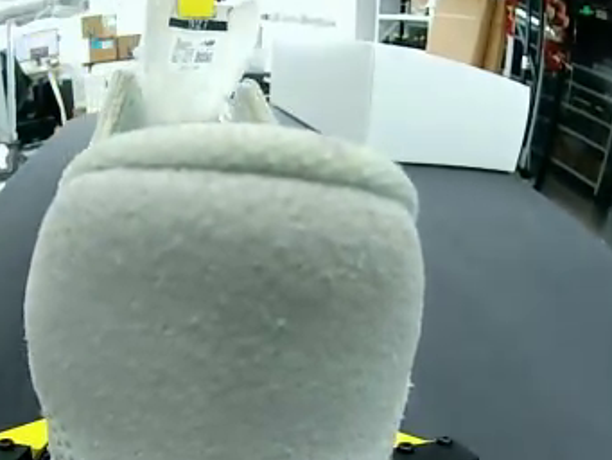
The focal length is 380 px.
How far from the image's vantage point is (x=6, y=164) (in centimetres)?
136.9

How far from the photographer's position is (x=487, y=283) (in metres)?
0.250

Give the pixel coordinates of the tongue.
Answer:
[198, 51]

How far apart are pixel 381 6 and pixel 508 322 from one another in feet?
17.731

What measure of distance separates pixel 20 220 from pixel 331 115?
395mm

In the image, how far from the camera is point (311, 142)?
56 mm

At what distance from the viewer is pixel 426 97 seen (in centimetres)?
43.5

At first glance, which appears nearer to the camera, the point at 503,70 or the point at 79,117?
the point at 79,117

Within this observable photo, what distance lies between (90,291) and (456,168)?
0.530 meters

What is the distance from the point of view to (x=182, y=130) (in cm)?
5.1

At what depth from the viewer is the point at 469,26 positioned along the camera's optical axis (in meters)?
2.795

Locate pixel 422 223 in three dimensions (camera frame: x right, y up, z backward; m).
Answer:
(0.101, 0.008, -0.317)

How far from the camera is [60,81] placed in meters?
3.389

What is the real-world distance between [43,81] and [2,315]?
435.4 cm

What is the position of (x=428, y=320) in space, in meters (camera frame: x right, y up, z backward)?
(0.071, -0.048, -0.203)

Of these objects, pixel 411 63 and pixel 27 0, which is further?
pixel 27 0

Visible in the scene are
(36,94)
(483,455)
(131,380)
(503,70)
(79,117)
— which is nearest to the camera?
(131,380)

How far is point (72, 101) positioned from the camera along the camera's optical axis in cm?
352.5
